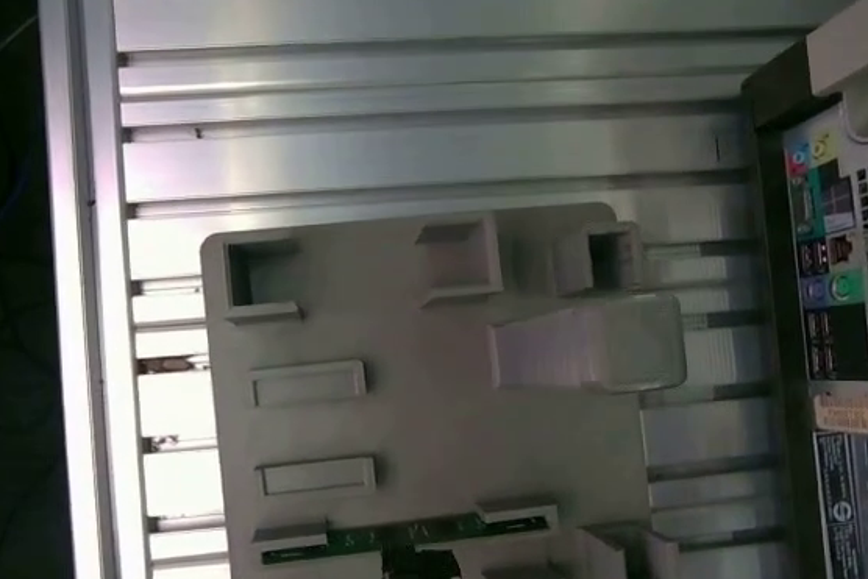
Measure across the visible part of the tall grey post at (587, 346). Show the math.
Physical span ≈ 2.5 cm
Edges: (585, 305), (590, 389)
Span in the image = sqrt((590 - 585)^2 + (389 - 305)^2) = 84 px
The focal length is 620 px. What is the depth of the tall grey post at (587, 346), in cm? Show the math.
Depth = focal length * physical span / span in the image = 620 * 2.5 / 84 = 18.5 cm
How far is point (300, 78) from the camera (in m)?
0.325
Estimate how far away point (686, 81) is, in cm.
34.1
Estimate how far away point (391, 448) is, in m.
0.311
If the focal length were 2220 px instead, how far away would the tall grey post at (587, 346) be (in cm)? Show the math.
Depth = focal length * physical span / span in the image = 2220 * 2.5 / 84 = 66.1 cm
